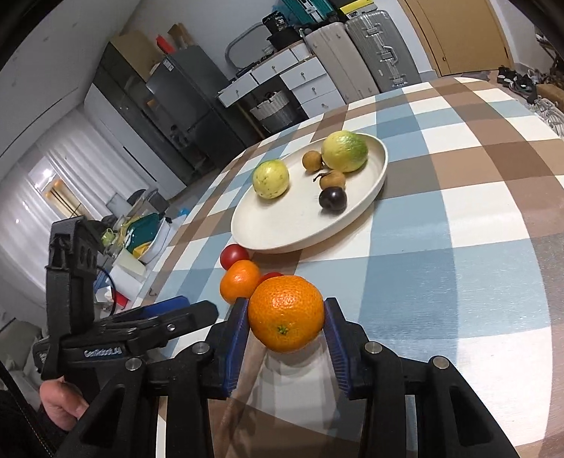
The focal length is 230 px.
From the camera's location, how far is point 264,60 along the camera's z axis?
5.208ft

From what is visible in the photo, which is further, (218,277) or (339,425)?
(218,277)

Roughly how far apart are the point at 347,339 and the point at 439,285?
85 millimetres

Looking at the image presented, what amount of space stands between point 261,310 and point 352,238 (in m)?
0.11

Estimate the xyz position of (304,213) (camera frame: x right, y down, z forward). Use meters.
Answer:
(0.025, -0.017, 0.252)

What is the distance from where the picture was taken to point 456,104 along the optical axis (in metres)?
0.24

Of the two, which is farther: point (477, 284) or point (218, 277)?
point (218, 277)

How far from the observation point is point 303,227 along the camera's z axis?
0.775ft

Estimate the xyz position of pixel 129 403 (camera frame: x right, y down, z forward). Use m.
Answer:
(-0.046, 0.050, 0.042)

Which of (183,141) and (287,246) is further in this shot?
(183,141)

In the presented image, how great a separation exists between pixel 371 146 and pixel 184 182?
3.28 m

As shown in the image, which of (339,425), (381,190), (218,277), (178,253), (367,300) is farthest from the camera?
(178,253)

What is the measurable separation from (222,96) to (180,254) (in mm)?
1940

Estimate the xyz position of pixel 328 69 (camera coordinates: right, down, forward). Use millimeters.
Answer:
(339, -1209, 1425)

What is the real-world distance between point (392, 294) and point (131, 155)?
3774 millimetres

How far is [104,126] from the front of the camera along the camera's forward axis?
249.8 centimetres

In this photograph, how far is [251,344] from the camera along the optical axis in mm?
171

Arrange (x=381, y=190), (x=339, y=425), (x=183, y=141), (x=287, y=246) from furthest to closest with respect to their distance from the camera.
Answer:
(x=183, y=141), (x=381, y=190), (x=287, y=246), (x=339, y=425)

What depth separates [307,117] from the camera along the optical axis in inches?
74.34

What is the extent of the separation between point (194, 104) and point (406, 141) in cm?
227.0

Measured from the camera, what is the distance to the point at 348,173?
0.842ft

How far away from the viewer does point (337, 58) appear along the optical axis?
1328 millimetres

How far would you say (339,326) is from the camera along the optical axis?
0.287 ft
